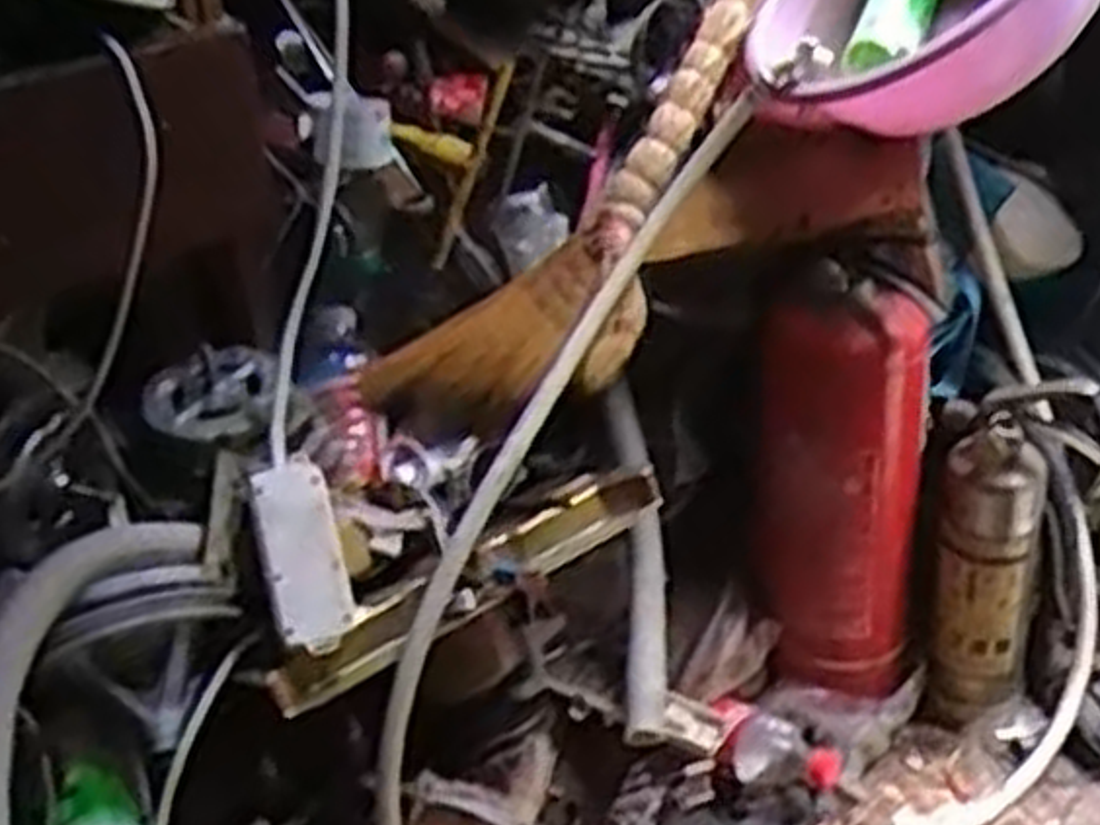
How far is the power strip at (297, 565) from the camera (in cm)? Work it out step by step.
Opposite edges: (280, 461), (323, 653)
True span: about 14.0 cm
Span in pixels = sqrt((323 - 280)^2 + (653 - 461)^2) = 197 px
Focal length: about 1390 px
Distance = focal length * true span / span in pixels = 1390 * 14.0 / 197 = 98.8 cm
